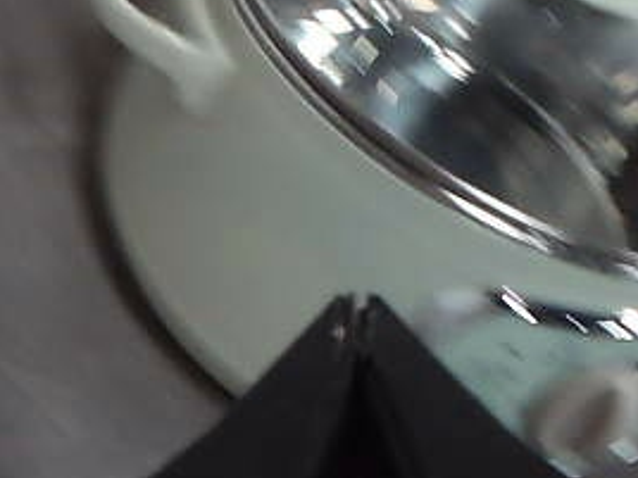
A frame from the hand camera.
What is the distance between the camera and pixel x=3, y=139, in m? ~0.435 meters
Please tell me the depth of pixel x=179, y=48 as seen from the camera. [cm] ~31.8 centimeters
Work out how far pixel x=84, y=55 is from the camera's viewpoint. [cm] ~48.6 centimeters
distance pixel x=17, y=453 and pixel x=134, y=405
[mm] ~43 millimeters
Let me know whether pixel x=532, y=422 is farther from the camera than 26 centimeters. yes
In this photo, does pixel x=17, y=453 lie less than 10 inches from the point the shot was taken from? no
